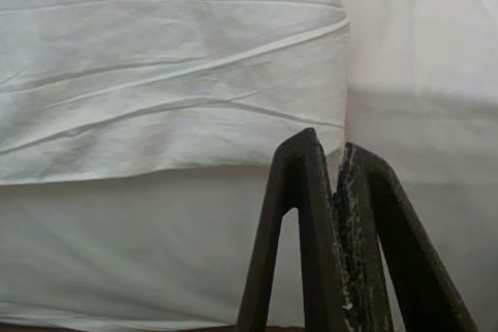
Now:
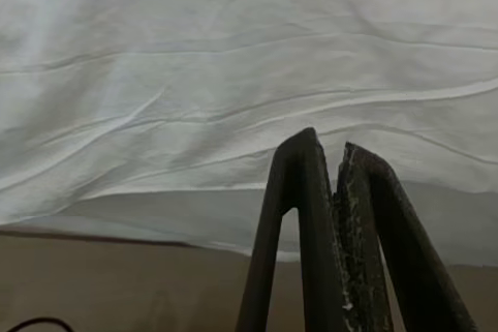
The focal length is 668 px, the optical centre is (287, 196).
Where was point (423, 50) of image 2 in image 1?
[241, 6]
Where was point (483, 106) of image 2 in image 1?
[298, 59]
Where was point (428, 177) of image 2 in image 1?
[248, 150]
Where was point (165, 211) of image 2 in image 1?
out of view
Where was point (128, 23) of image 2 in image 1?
out of view
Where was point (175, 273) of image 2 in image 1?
out of view
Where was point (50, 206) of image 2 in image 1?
out of view
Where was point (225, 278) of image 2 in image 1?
out of view
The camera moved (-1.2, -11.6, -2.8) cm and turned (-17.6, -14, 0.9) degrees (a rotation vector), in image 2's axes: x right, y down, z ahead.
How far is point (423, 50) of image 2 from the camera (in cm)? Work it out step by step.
Same point in image 1: (241, 6)
Lens distortion: small
Without the rotation = (241, 6) rotated by (17.6, 14, -0.9) degrees = (407, -252)
Disparity in y = -252 − 50 = -302 px
Pixels from centre = -252 − 196 = -448 px
Depth = (focal length × move down − pixels from centre × move ahead) / disparity = (668 × (-11.6) − (-448) × (-2.8)) / (-302) = (-7748.8 − 1254.4) / (-302) = -9003.2 / (-302) = 29.8 cm
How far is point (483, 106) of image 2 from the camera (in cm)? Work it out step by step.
Same point in image 1: (298, 59)
Lens distortion: small
Without the rotation = (298, 59) rotated by (17.6, 14, -0.9) degrees = (474, -190)
Disparity in y = -190 − 106 = -296 px
Pixels from centre = -190 − 196 = -386 px
Depth = (focal length × move down − pixels from centre × move ahead) / disparity = (668 × (-11.6) − (-386) × (-2.8)) / (-296) = (-7748.8 − 1080.8) / (-296) = -8829.6 / (-296) = 29.8 cm
